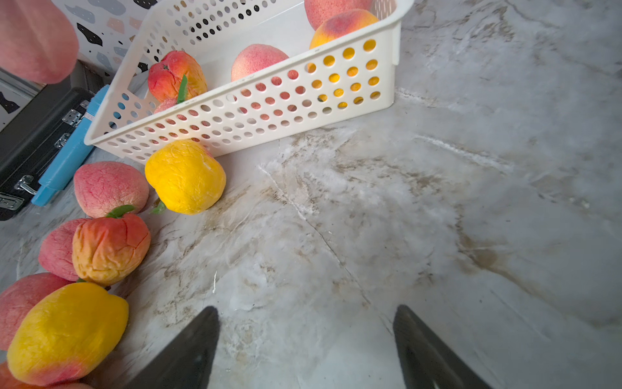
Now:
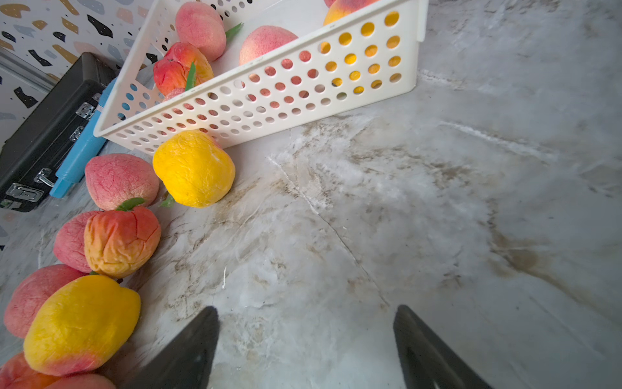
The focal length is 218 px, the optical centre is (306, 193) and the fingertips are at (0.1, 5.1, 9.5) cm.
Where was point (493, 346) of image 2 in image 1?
[460, 336]
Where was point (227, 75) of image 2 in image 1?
[220, 90]
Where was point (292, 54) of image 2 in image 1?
[281, 73]
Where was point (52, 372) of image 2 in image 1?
[36, 382]
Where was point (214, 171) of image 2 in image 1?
[206, 179]
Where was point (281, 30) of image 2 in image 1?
[271, 49]
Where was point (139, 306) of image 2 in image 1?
[127, 313]
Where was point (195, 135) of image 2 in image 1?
[187, 145]
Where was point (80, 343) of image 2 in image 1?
[67, 350]
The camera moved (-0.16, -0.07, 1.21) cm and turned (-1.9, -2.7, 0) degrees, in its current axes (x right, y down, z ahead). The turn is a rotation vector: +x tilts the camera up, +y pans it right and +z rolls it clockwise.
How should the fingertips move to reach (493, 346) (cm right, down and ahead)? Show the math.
In image 1: (460, 336)
Lens distortion: small
Without the rotation = (460, 336) rotated by (1.9, 2.7, 0) degrees = (472, 331)
Shift in x = 472 - 493 = -21 px
Pixels from centre = 472 - 306 = 166 px
Depth = (focal length * move right - pixels from centre * move ahead) / shift = (218 * (-0.16) - 166 * 1.21) / (-21) = (-34.88 - 200.86) / (-21) = -235.74 / (-21) = 11.2 cm
Right of the camera ~ 9.6 cm
Down from the camera ~ 7.3 cm
Offset = (right, down, depth) - fingertips = (9.6, 7.3, 11.2) - (0.1, 5.1, 9.5) = (9.5, 2.2, 1.7) cm
Between the fingers? no
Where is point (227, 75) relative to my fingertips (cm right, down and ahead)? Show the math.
In image 1: (220, 90)
Lens distortion: small
Without the rotation = (220, 90) rotated by (1.9, 2.7, 0) degrees = (230, 83)
Shift in y = 83 - 75 = 8 px, too small to triangulate
Estimated depth ~ 16.6 cm
Right of the camera ~ -6.0 cm
Down from the camera ~ -8.3 cm
Offset = (right, down, depth) - fingertips = (-6.0, -8.3, 16.6) - (0.1, 5.1, 9.5) = (-6.1, -13.4, 7.1) cm
Between the fingers? no
